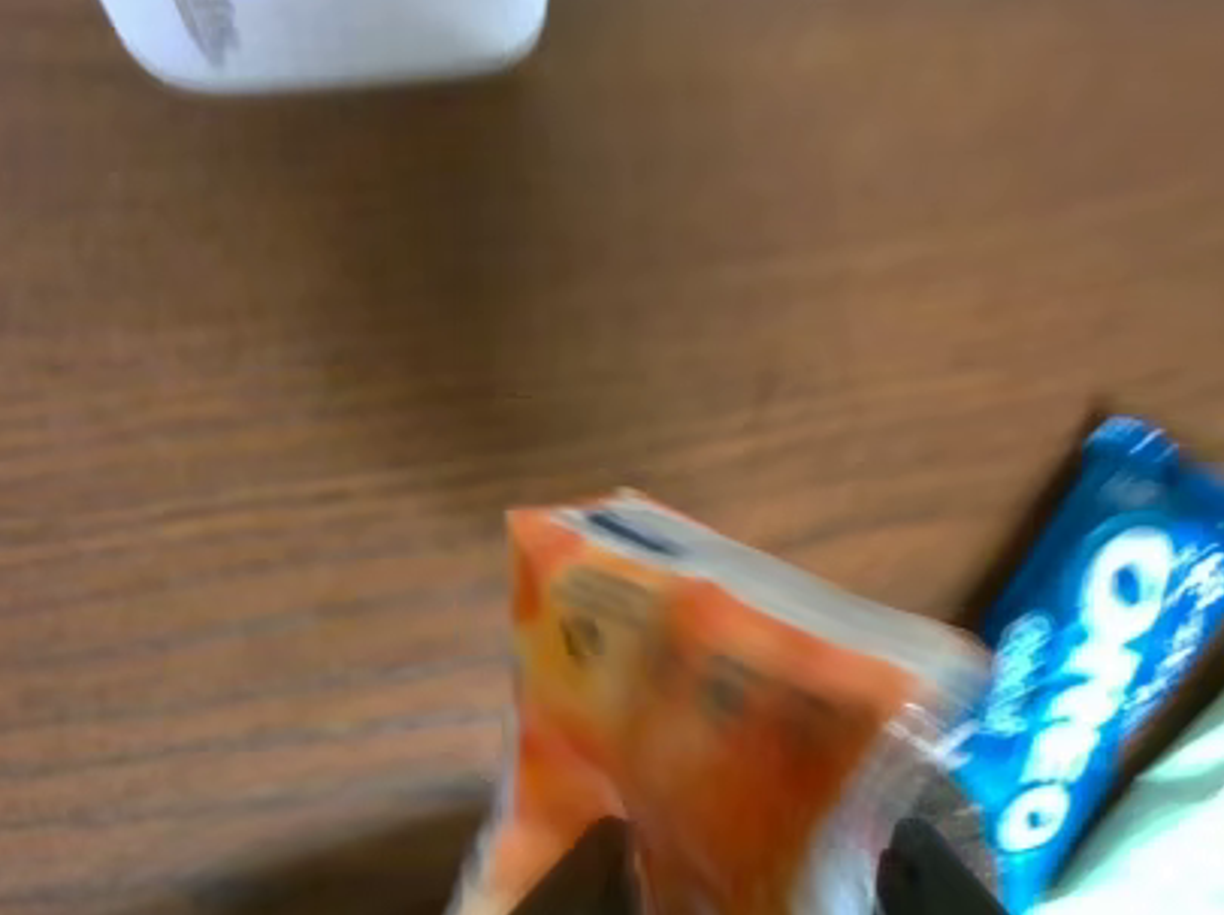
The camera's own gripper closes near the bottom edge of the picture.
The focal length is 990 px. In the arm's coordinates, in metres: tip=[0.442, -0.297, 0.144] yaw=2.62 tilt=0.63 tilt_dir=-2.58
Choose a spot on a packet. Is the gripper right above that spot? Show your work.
Packet: at (1222, 913)
Where the gripper would land: (740, 871)
Offset right in the picture ≈ 0.173 m
Offset up in the picture ≈ -0.053 m
Picture right, in the arm's axes = (cos(yaw), sin(yaw)) = (cos(2.62), sin(2.62)) = (-0.867, 0.498)
Picture up, in the arm's axes = (-sin(yaw), cos(yaw)) = (-0.498, -0.867)
Move = offset right · picture right + offset up · picture up = 0.173 · (-0.867, 0.498) + (-0.053) · (-0.498, -0.867) = (-0.124, 0.132) m
Target = tip + move = (0.442, -0.297) + (-0.124, 0.132) = (0.318, -0.165) m
Distance to move = √((-0.124)² + 0.132²) = 0.181 m
Lined up (within 0.02 m)? 0.181 ≥ 0.02, so no
